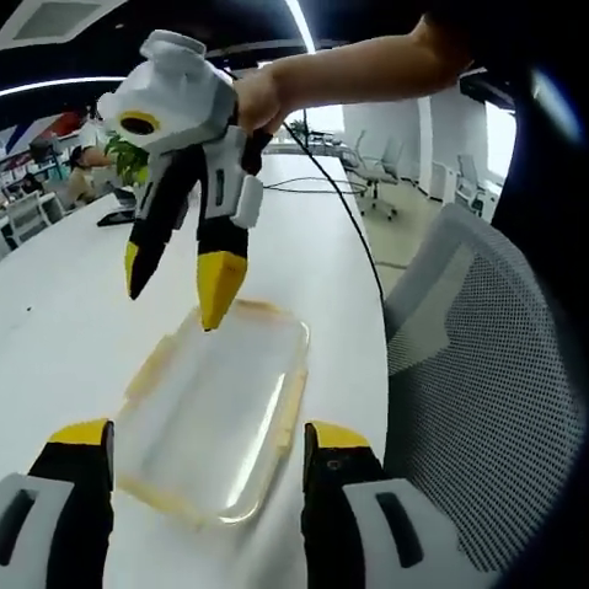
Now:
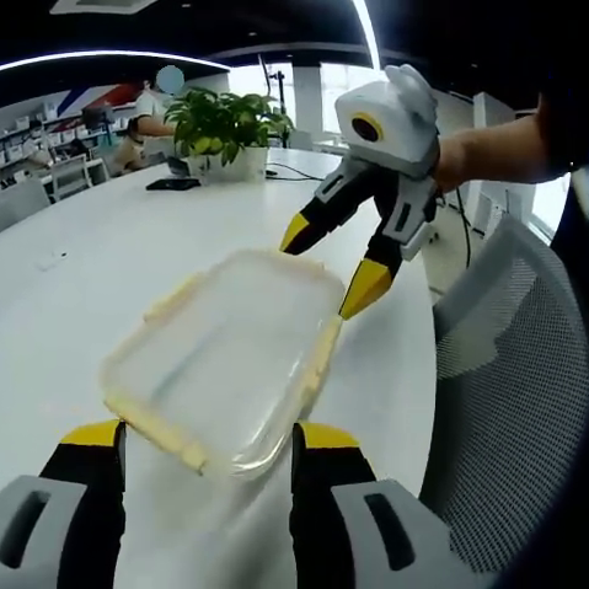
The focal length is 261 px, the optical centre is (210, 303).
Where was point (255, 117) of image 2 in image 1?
hidden
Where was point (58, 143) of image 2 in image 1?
[11, 181]
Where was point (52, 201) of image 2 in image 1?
[12, 245]
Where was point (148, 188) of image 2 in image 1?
[99, 225]
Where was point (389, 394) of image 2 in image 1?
[339, 401]
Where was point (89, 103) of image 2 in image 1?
[35, 137]
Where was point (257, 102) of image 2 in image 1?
hidden
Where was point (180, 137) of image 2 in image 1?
[122, 167]
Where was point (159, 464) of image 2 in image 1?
[143, 492]
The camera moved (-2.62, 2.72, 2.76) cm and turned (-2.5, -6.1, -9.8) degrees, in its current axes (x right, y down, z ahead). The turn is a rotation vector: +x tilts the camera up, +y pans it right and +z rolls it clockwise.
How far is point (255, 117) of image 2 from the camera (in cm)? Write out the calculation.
Same point in image 1: hidden, so can't triangulate
Depth: about 59.1 cm
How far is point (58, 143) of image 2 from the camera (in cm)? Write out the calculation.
Same point in image 1: (11, 181)
Lens distortion: too large to triangulate
Depth: about 407.3 cm
